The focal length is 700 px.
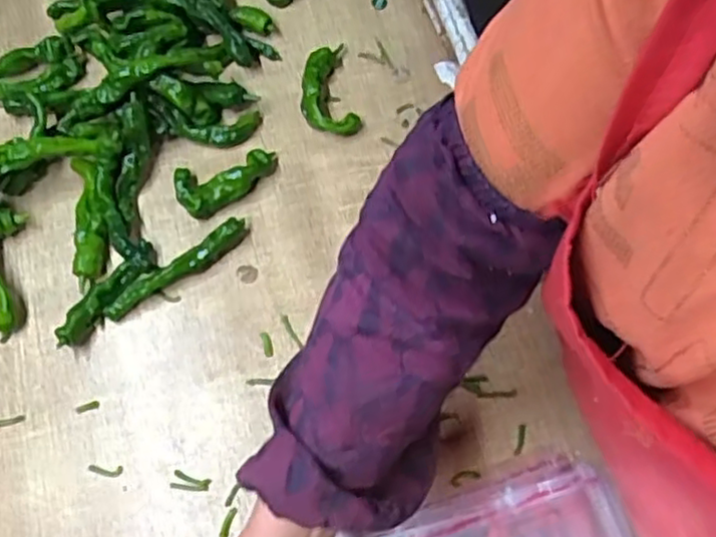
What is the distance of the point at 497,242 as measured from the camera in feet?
1.14

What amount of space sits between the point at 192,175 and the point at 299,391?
318 millimetres

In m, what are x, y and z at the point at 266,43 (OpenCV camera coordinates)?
(-0.091, -0.224, 0.700)

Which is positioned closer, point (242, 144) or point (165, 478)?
point (165, 478)

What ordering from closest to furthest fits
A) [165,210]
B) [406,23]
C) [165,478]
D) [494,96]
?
[494,96] → [165,478] → [165,210] → [406,23]

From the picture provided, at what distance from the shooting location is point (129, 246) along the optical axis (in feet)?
1.98

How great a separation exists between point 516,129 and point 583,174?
1.40 inches

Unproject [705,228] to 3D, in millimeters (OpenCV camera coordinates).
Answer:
(122, -14, 248)

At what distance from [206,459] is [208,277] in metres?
0.16

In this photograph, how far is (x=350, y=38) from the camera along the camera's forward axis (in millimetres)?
700

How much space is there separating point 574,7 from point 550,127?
4.8 cm

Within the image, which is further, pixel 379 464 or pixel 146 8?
pixel 146 8

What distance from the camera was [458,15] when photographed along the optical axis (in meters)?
0.69

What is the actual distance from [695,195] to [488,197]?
0.11 metres

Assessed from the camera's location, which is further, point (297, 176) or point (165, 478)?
point (297, 176)

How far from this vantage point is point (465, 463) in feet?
1.81

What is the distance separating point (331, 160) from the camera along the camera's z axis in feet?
2.17

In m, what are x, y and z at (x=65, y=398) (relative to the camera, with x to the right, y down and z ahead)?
(-0.242, 0.108, 0.584)

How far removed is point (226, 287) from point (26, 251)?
187 mm

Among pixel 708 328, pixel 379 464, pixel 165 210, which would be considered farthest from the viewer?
pixel 165 210

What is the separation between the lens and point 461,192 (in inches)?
13.55

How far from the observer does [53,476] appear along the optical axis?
1.832 feet

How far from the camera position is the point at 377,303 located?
14.94 inches
